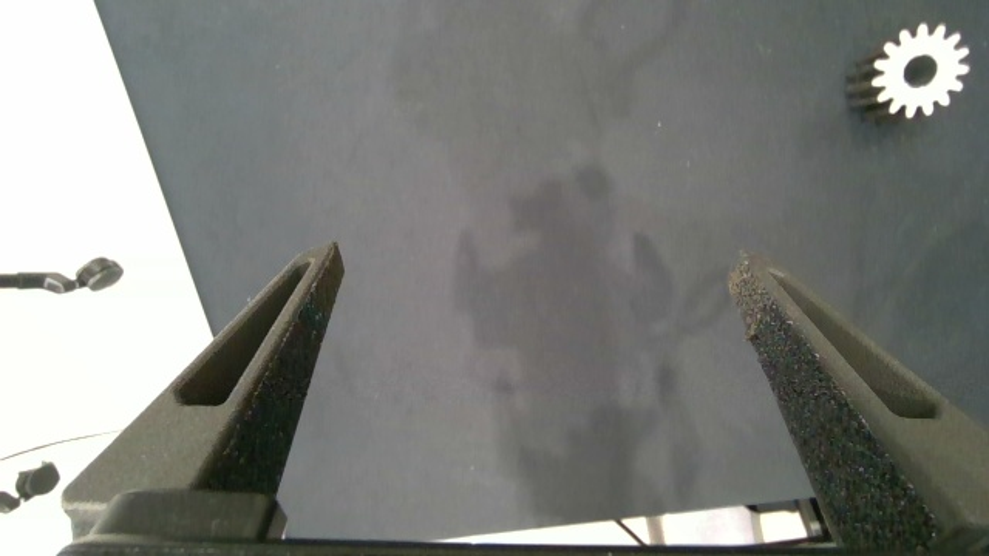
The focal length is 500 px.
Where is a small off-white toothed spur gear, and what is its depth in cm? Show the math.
Pixel: (907, 77)
Edge pixels: (885, 43), (934, 109)
Size in the image = √((934 - 885)² + (109 - 43)²) = 82 px
Actual size ≈ 4.1 cm
Depth = focal length × actual size / size in the image = 500 × 4.1 / 82 = 25.0 cm
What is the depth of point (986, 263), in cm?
28.0
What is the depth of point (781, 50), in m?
0.27
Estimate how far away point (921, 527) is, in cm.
6.6
